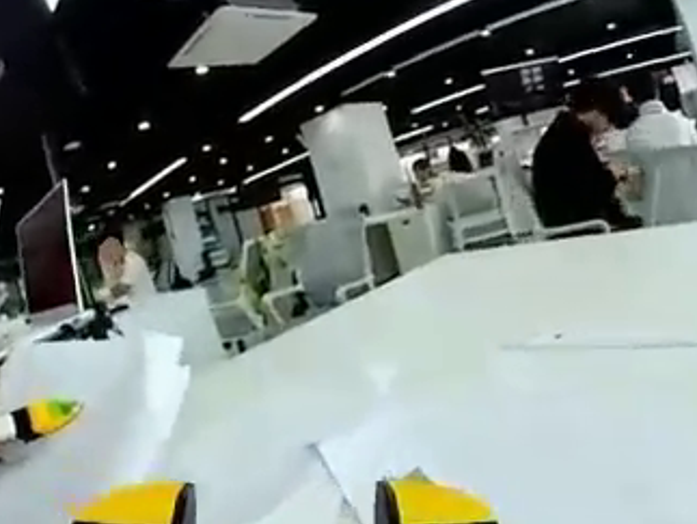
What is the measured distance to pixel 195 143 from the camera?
552.9cm

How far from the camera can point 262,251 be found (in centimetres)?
274.5

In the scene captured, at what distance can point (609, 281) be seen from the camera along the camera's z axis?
601mm

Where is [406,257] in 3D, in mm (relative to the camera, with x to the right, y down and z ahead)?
(486, -37, 3768)

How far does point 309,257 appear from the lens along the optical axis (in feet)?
8.820

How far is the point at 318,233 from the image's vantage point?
269.9 cm

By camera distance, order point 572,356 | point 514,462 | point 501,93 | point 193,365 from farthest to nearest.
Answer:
point 501,93 → point 193,365 → point 572,356 → point 514,462

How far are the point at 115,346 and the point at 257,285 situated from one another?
2.323m

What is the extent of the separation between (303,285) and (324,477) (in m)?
2.350

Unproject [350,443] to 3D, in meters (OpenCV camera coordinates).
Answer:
(0.005, 0.156, 0.372)

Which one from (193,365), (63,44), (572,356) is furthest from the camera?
(193,365)

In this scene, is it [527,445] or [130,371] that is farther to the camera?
[130,371]

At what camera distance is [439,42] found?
17.062 ft

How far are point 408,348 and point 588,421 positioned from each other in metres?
0.303

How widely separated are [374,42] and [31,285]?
4359 millimetres

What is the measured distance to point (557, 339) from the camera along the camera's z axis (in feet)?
1.524

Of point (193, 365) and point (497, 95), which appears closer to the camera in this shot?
point (193, 365)

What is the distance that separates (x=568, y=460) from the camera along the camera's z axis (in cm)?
26.1

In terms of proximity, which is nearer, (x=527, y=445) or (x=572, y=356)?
(x=527, y=445)

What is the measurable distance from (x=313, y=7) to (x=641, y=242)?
3.721m

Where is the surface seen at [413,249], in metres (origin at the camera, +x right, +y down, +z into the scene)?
(0.536, -0.108, 3.735)

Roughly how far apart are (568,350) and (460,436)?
6.90 inches

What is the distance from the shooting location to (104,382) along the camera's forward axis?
1.212ft
